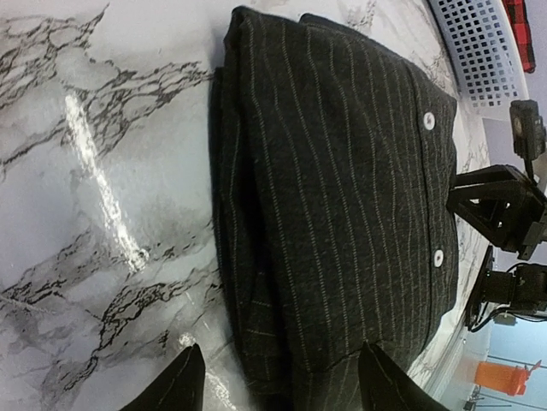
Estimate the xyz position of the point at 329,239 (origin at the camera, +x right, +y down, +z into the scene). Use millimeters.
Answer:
(20, 11, 112)

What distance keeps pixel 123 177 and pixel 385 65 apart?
0.14 metres

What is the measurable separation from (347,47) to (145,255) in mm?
132

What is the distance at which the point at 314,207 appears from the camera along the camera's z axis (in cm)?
11.0

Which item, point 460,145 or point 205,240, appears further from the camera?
point 460,145

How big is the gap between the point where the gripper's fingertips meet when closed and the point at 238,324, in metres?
0.03

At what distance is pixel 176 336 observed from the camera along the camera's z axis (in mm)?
107

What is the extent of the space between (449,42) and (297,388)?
1.470 ft

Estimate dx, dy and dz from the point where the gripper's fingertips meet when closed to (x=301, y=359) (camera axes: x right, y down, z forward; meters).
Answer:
(0.008, 0.009, 0.017)

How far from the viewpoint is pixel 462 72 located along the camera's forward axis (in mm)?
326

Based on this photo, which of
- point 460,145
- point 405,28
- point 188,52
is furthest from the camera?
point 460,145

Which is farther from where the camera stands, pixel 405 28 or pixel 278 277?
pixel 405 28

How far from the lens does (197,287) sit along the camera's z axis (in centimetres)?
11.3

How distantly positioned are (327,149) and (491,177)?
0.23 meters

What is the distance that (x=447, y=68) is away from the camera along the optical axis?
325mm

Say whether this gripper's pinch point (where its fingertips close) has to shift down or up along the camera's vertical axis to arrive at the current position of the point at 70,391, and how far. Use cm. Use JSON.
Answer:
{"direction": "down", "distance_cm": 1.7}

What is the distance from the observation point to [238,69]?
0.10m

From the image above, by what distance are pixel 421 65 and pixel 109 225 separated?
321 mm

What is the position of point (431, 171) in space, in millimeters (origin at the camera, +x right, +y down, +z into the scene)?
(96, -25, 164)

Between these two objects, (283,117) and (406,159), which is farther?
(406,159)

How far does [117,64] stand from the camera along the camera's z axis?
0.293ft

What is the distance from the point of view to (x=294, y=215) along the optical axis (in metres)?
0.11

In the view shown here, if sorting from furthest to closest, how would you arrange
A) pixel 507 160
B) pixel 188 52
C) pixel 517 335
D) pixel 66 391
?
pixel 517 335 → pixel 507 160 → pixel 188 52 → pixel 66 391

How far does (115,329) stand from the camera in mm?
91

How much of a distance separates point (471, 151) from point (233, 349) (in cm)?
44.6

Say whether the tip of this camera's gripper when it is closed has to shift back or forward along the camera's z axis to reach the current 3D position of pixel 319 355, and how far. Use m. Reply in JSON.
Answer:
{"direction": "forward", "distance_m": 0.018}

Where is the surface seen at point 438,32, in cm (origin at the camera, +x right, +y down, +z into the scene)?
(23.5, -26.2, 32.2)
